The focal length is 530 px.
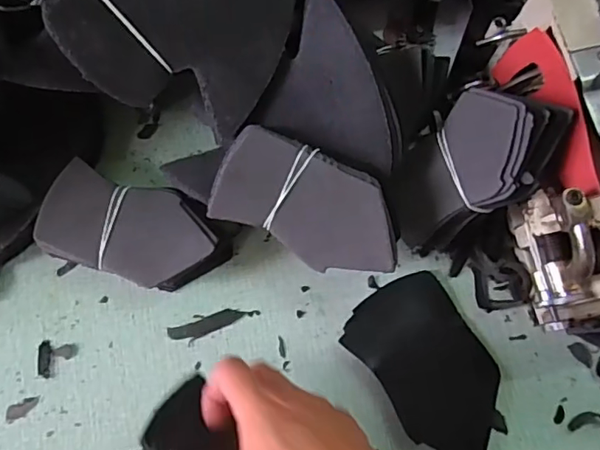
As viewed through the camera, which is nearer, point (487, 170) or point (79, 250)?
point (487, 170)

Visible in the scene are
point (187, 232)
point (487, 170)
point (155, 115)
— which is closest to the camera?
point (487, 170)

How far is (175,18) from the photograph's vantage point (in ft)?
1.248

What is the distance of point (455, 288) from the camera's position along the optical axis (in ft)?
1.496

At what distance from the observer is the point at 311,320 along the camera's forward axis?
0.453m

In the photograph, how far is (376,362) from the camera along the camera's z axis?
0.431m

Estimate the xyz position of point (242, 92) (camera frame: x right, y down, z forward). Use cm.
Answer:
(-4.4, -10.3, 40.6)

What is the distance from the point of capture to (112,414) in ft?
1.436

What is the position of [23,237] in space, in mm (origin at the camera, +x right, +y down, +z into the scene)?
(-229, 10, 444)

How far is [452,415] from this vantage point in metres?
0.423

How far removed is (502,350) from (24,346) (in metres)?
0.397

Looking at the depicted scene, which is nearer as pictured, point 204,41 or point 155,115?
point 204,41

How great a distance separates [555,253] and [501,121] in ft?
0.361

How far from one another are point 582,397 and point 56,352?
17.01 inches

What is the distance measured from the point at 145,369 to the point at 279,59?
0.275 metres

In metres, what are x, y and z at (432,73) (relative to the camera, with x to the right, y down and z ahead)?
(0.109, -0.126, 0.432)

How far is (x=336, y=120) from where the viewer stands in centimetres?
40.9

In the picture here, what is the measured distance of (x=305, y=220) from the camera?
0.404 m

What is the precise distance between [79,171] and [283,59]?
192 millimetres

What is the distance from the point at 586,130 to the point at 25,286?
1.498 ft

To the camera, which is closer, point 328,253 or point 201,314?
point 328,253

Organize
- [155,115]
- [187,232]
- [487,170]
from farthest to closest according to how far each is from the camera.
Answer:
[155,115] > [187,232] > [487,170]

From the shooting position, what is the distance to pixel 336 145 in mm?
414
